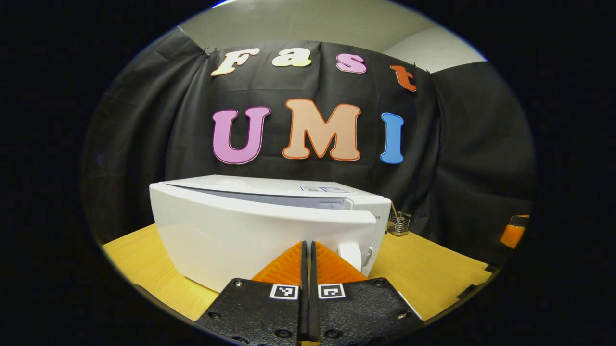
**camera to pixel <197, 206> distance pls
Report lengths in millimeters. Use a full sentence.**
The depth of pixel <197, 206> is 131 mm.

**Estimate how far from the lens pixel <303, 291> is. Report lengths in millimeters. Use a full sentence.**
Relative to the camera, pixel <303, 291> sits at a depth of 66 mm.

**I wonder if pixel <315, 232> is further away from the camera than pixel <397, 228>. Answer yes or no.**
No

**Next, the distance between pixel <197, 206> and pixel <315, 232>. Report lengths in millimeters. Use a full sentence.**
Pixel <197, 206> and pixel <315, 232> are 127 mm apart.

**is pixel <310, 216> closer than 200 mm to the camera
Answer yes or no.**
Yes

